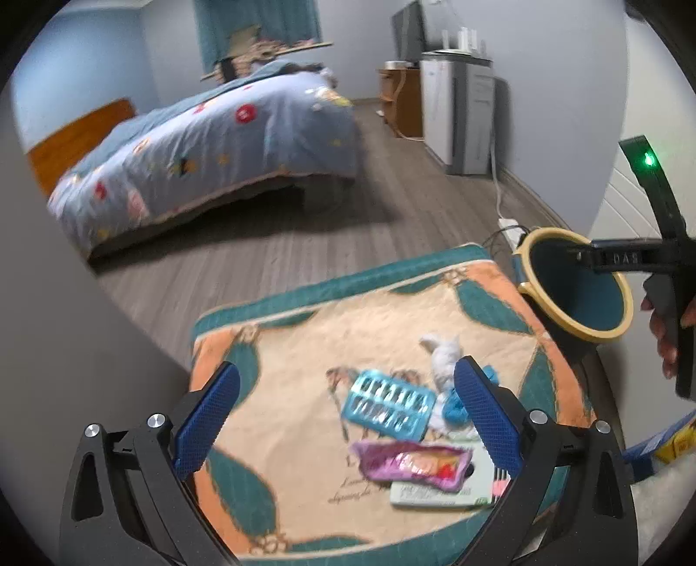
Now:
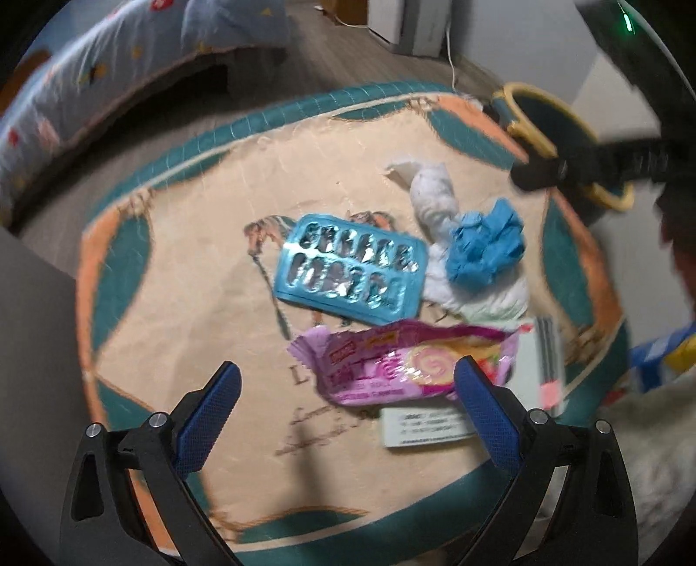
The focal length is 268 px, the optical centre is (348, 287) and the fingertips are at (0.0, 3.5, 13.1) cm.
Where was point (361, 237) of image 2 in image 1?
[397, 388]
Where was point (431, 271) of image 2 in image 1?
[435, 411]
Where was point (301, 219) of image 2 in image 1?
[362, 372]
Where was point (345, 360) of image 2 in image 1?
[376, 455]
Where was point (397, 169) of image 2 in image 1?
[425, 341]
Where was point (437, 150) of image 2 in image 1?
[458, 320]
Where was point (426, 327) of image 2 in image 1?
[419, 445]
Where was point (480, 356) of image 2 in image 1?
[448, 461]
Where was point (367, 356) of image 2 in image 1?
[388, 455]
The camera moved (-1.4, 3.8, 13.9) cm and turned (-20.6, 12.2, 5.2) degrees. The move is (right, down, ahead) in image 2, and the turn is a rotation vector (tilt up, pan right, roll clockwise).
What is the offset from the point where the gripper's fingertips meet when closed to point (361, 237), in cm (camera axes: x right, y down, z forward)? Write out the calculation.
Match in image 1: (397, 388)
Lens distortion: too large to triangulate
Depth by eye ≈ 18.5 cm
Right of the camera = (x − centre x) × depth / focal length = (361 − 348) × 18.5 / 268 = 0.9 cm
Down from the camera = (y − centre y) × depth / focal length = (237 − 287) × 18.5 / 268 = -3.5 cm
Offset = (right, down, depth) − fingertips = (0.9, -3.5, 18.5) − (0.0, 3.5, 13.1) = (0.9, -7.0, 5.4) cm
Between the fingers? no
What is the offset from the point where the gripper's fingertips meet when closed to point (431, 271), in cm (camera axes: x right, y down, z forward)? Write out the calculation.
Match in image 1: (435, 411)
Lens distortion: too large to triangulate
Depth by eye ≈ 17.8 cm
Right of the camera ≈ 5.7 cm
Down from the camera ≈ -1.1 cm
Offset = (right, down, depth) − fingertips = (5.7, -1.1, 17.8) − (0.0, 3.5, 13.1) = (5.7, -4.6, 4.7) cm
Between the fingers? no
